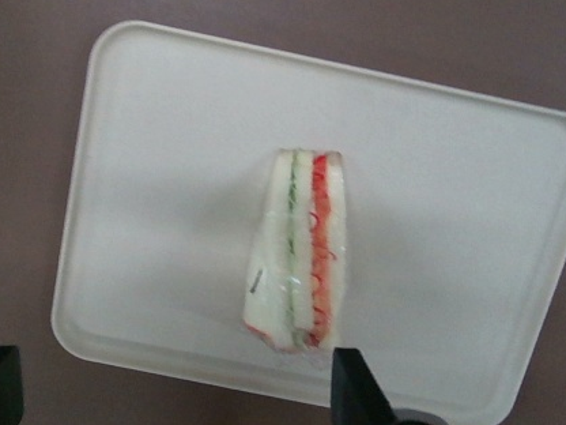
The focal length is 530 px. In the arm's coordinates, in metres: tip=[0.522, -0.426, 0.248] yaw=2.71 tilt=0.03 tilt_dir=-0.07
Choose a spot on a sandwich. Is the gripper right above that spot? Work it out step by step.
Sandwich: pixel (297, 248)
Where the gripper would land: (210, 197)
Error right in the picture ≈ 0.061 m
Error up in the picture ≈ -0.028 m
Picture right, in the arm's axes = (cos(yaw), sin(yaw)) = (cos(2.71), sin(2.71)) = (-0.908, 0.418)
Picture up, in the arm's axes = (-sin(yaw), cos(yaw)) = (-0.418, -0.908)
Move = error right × picture right + error up × picture up = 0.061 × (-0.908, 0.418) + (-0.028) × (-0.418, -0.908) = (-0.044, 0.051) m
Goal = tip + move = (0.522, -0.426) + (-0.044, 0.051) = (0.478, -0.375) m
Distance to move = √((-0.044)² + 0.051²) = 0.067 m
Lined up (within 0.02 m)? 0.067 ≥ 0.02, so no
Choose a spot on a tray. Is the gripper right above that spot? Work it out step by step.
Tray: pixel (461, 192)
Where the gripper would land: (210, 197)
Error right in the picture ≈ 0.189 m
Error up in the picture ≈ 0.003 m
Picture right, in the arm's axes = (cos(yaw), sin(yaw)) = (cos(2.71), sin(2.71)) = (-0.908, 0.418)
Picture up, in the arm's axes = (-sin(yaw), cos(yaw)) = (-0.418, -0.908)
Move = error right × picture right + error up × picture up = 0.189 × (-0.908, 0.418) + 0.003 × (-0.418, -0.908) = (-0.173, 0.076) m
Goal = tip + move = (0.522, -0.426) + (-0.173, 0.076) = (0.349, -0.350) m
Distance to move = √((-0.173)² + 0.076²) = 0.189 m
Lined up (within 0.02 m)? 0.189 ≥ 0.02, so no
